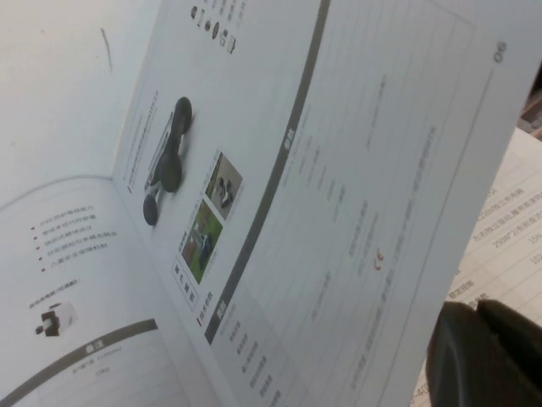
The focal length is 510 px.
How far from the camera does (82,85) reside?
317 mm

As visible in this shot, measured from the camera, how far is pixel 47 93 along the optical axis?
30.9cm

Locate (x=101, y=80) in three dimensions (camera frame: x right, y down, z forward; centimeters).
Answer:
(-10.4, -8.1, 32.2)

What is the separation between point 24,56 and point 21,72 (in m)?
0.010

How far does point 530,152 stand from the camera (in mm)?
301

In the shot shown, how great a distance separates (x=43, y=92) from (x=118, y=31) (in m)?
0.057

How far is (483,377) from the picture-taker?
79 mm

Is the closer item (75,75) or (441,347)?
(441,347)

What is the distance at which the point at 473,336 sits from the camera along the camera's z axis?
0.093 metres

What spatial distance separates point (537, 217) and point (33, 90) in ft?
0.955

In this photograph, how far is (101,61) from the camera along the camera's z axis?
313mm

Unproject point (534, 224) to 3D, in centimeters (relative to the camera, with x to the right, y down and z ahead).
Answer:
(13.9, 0.7, 26.9)

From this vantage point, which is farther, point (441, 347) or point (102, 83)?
point (102, 83)

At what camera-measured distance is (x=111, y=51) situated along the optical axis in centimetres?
31.2

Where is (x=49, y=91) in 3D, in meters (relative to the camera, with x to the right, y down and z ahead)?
(-0.131, -0.071, 0.309)

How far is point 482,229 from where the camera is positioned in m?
0.275

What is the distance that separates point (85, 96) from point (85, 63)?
22 mm

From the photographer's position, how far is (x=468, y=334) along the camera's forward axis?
0.093 metres

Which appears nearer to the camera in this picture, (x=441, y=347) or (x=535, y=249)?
(x=441, y=347)

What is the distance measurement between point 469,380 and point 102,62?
11.56 inches

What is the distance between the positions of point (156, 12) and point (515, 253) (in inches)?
9.58
